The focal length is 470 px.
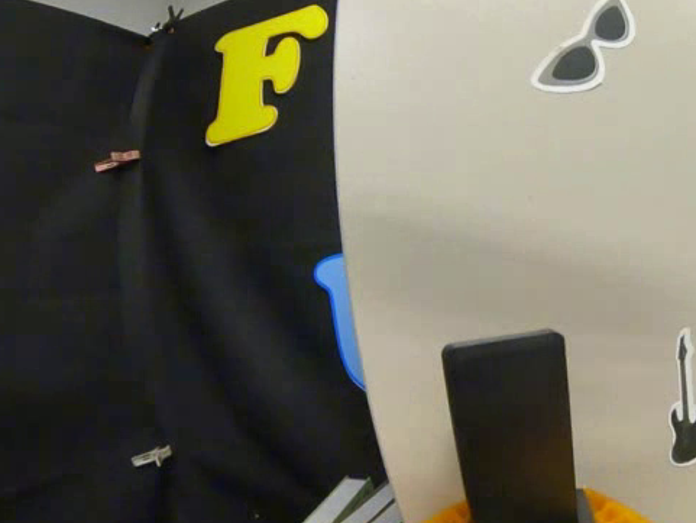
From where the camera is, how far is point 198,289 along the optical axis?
904 mm

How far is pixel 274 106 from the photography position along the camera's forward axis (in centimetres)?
89.4

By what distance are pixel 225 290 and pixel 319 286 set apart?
193mm

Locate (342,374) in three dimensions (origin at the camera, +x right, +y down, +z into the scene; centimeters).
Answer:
(-1.8, 22.4, 82.5)

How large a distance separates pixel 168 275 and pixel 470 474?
0.933m

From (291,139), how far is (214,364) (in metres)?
0.499

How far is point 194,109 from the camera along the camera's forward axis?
3.167 feet

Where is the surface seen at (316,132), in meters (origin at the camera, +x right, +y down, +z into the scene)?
(-0.073, -0.266, 0.851)

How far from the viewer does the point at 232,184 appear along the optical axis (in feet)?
2.992

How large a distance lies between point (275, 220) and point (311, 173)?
0.383 feet

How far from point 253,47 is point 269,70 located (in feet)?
0.310

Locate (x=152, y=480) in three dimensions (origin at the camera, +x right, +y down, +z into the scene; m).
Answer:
(-0.507, 0.527, 0.922)

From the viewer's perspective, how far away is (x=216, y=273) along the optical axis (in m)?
0.896

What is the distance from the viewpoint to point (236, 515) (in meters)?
0.895

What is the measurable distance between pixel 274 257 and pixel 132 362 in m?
0.460

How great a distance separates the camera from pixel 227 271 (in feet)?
2.935

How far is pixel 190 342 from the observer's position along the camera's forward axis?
0.922 metres

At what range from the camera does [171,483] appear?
0.945 meters
